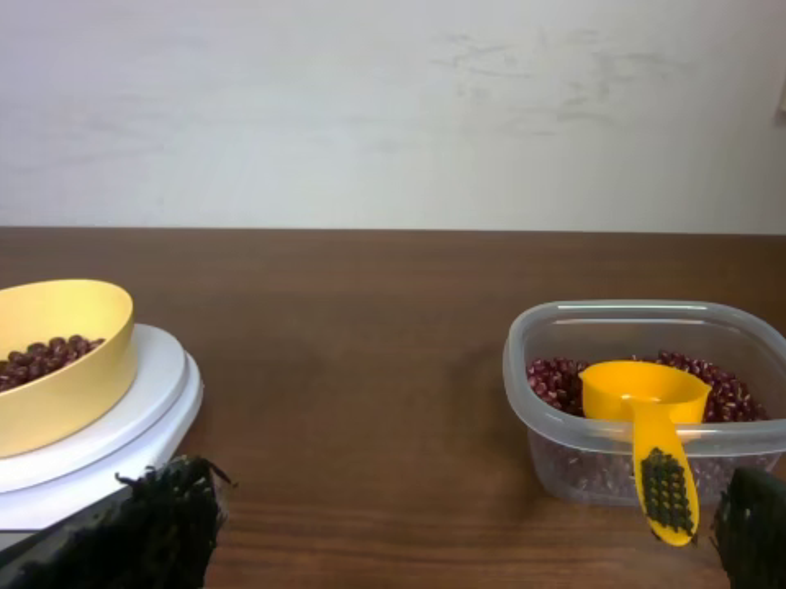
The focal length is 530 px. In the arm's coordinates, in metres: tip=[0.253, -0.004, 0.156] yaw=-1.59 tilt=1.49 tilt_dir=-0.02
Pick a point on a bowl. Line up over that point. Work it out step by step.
Bowl: pixel (17, 419)
Where the gripper would land: below the picture
Gap right in the picture ≈ -0.221 m
Gap up in the picture ≈ 0.123 m
Picture right, in the arm's axes = (cos(yaw), sin(yaw)) = (cos(-1.59), sin(-1.59)) = (-0.019, -1.000)
Picture up, in the arm's axes = (-sin(yaw), cos(yaw)) = (1.000, -0.019)
Move = gap right · picture right + gap up · picture up = -0.221 · (-0.019, -1.000) + 0.123 · (1.000, -0.019) = (0.127, 0.219) m
New position = tip + move = (0.253, -0.004) + (0.127, 0.219) = (0.380, 0.215) m
Length of the move = √(0.127² + 0.219²) = 0.253 m
Lined up already (within 0.02 m)? 0.253 ≥ 0.02, so no
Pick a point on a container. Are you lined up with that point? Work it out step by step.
Container: pixel (585, 329)
Where the gripper would land: below the picture
Gap right in the picture ≈ 0.069 m
Gap up in the picture ≈ 0.217 m
Picture right, in the arm's axes = (cos(yaw), sin(yaw)) = (cos(-1.59), sin(-1.59)) = (-0.019, -1.000)
Picture up, in the arm's axes = (-sin(yaw), cos(yaw)) = (1.000, -0.019)
Move = gap right · picture right + gap up · picture up = 0.069 · (-0.019, -1.000) + 0.217 · (1.000, -0.019) = (0.216, -0.073) m
New position = tip + move = (0.253, -0.004) + (0.216, -0.073) = (0.469, -0.077) m
Length of the move = √(0.216² + (-0.073)²) = 0.228 m
Lined up (within 0.02 m)? 0.228 ≥ 0.02, so no
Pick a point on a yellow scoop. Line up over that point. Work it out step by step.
Yellow scoop: pixel (654, 406)
Where the gripper would land: below the picture
Gap right in the picture ≈ 0.085 m
Gap up in the picture ≈ 0.129 m
Picture right, in the arm's axes = (cos(yaw), sin(yaw)) = (cos(-1.59), sin(-1.59)) = (-0.019, -1.000)
Picture up, in the arm's axes = (-sin(yaw), cos(yaw)) = (1.000, -0.019)
Move = gap right · picture right + gap up · picture up = 0.085 · (-0.019, -1.000) + 0.129 · (1.000, -0.019) = (0.127, -0.087) m
New position = tip + move = (0.253, -0.004) + (0.127, -0.087) = (0.380, -0.091) m
Length of the move = √(0.127² + (-0.087)²) = 0.154 m
Lined up already (within 0.02 m)? 0.154 ≥ 0.02, so no
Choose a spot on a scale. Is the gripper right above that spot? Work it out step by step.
Scale: pixel (22, 491)
Where the gripper would land: below the picture
Gap right in the picture ≈ -0.230 m
Gap up in the picture ≈ 0.116 m
Picture right, in the arm's axes = (cos(yaw), sin(yaw)) = (cos(-1.59), sin(-1.59)) = (-0.019, -1.000)
Picture up, in the arm's axes = (-sin(yaw), cos(yaw)) = (1.000, -0.019)
Move = gap right · picture right + gap up · picture up = -0.230 · (-0.019, -1.000) + 0.116 · (1.000, -0.019) = (0.120, 0.228) m
New position = tip + move = (0.253, -0.004) + (0.120, 0.228) = (0.373, 0.224) m
Length of the move = √(0.120² + 0.228²) = 0.258 m
Lined up (within 0.02 m)? 0.258 ≥ 0.02, so no
